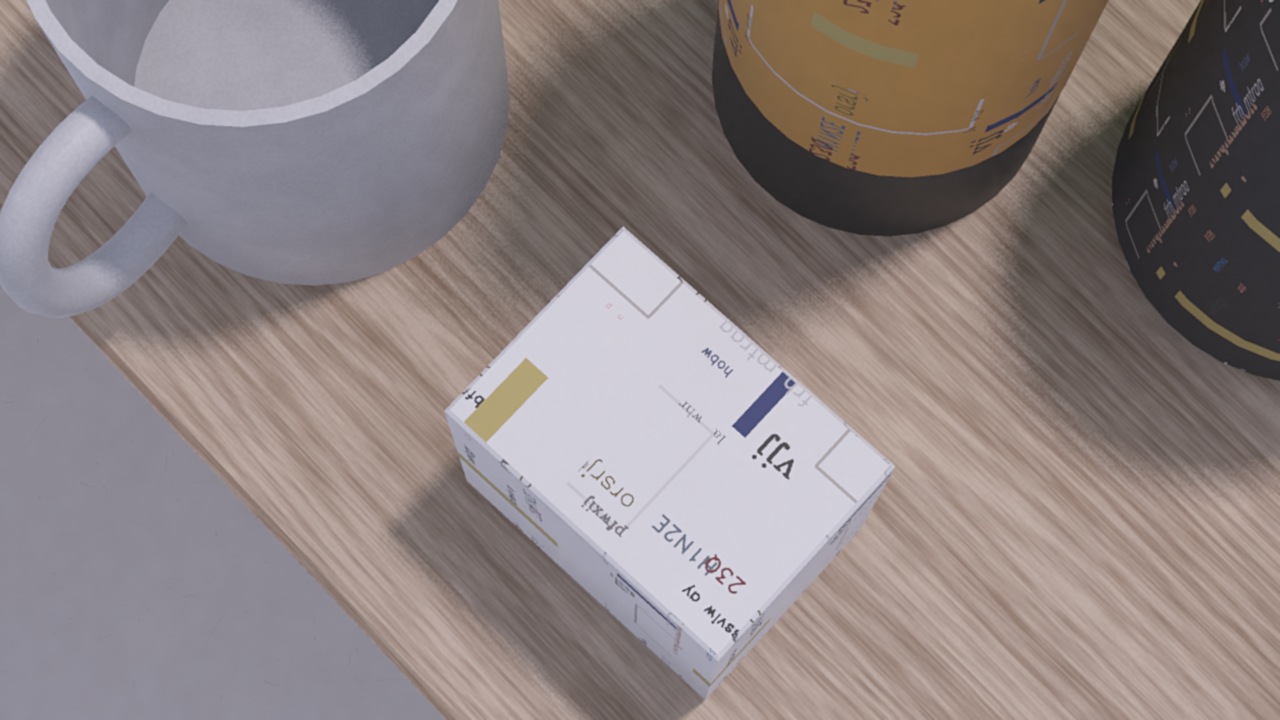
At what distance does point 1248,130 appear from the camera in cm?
40.7

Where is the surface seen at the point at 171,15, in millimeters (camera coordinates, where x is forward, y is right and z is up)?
(513, -105, 78)

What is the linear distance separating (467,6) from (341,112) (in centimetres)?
3.2

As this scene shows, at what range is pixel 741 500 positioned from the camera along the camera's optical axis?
0.422 m

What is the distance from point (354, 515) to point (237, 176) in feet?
0.294

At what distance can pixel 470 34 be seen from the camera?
1.420 feet

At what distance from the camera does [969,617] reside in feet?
1.586

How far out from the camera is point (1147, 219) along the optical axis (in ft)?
1.558

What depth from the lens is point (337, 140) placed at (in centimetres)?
42.1

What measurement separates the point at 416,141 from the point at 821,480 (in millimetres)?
103

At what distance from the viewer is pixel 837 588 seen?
485 mm

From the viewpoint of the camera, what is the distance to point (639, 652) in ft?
1.579

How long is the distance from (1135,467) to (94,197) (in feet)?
0.775

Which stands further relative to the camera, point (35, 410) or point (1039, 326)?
point (35, 410)

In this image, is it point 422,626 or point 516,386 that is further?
point 422,626

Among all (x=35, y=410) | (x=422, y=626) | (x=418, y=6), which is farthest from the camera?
(x=35, y=410)

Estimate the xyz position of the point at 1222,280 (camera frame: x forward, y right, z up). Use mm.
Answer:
(456, 117, 16)

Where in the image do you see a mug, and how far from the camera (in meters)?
(268, 168), 0.427 meters
